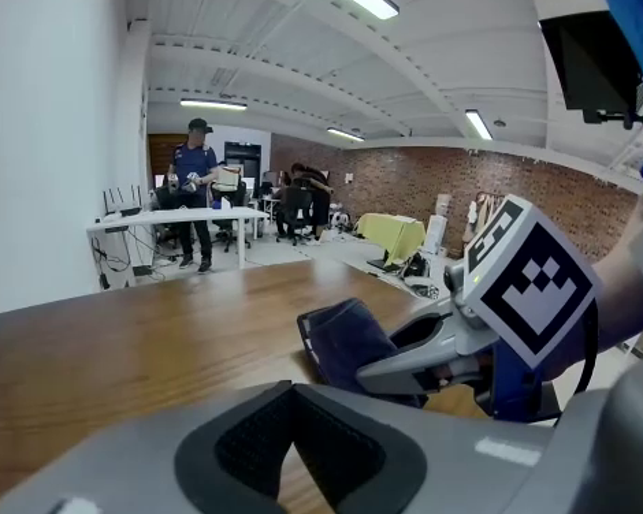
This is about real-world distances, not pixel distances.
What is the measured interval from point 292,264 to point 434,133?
19.093ft

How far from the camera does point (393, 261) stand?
2717mm

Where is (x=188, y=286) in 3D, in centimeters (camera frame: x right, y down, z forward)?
(-28.7, 5.8, 38.7)

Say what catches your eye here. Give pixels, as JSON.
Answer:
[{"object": "standing person", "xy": [192, 190]}]

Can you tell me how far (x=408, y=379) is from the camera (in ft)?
0.455

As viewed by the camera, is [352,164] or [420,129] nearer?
[420,129]

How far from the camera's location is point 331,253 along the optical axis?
3404 mm

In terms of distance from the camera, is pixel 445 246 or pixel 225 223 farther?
pixel 445 246

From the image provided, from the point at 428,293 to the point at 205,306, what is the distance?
2523mm

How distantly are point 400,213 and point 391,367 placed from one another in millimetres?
5650

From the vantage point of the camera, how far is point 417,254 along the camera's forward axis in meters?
2.680

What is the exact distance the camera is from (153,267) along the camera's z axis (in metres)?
2.052

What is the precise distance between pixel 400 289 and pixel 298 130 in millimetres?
5630

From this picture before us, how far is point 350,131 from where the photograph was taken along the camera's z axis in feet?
17.596

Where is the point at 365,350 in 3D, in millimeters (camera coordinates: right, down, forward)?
(42, 83, 174)

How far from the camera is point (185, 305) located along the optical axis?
319 millimetres

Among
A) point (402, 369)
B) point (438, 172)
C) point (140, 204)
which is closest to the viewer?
point (402, 369)

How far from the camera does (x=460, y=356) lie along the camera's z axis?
4.55 inches
